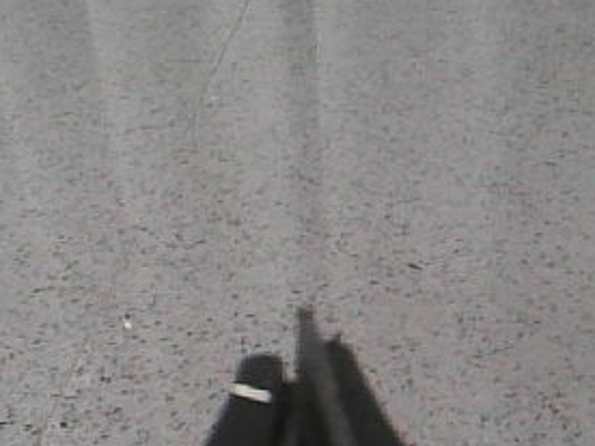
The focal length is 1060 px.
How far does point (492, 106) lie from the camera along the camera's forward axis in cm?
55.9

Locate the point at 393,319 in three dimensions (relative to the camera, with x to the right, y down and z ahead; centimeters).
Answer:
(3.7, 3.7, 41.3)

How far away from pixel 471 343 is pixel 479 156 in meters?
0.14

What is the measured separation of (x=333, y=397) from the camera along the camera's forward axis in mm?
101

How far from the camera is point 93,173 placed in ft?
1.73

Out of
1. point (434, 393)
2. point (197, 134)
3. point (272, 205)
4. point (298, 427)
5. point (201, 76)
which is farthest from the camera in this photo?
point (201, 76)

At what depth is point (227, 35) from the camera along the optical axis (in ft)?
2.19

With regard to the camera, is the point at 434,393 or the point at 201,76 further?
the point at 201,76

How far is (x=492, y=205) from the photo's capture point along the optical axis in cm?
47.7

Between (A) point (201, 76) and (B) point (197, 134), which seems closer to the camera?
(B) point (197, 134)

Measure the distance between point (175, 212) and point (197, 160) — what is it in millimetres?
49

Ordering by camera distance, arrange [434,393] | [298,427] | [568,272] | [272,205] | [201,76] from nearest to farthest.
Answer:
[298,427] → [434,393] → [568,272] → [272,205] → [201,76]

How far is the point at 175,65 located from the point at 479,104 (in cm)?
18.7

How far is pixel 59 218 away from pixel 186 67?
17.0 cm

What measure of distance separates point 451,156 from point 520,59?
12.4 cm

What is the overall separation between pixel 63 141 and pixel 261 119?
10.5 centimetres

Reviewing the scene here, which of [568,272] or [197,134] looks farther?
[197,134]

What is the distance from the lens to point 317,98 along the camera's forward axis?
58.3cm

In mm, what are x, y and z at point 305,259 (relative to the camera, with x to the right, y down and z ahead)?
(3, 15, 450)

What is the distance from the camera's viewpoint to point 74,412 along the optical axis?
1.244 feet

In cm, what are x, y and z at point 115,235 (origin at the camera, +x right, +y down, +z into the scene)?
(-8.2, 0.6, 47.6)

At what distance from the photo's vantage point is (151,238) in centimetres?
47.2

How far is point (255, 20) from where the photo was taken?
68.9 cm
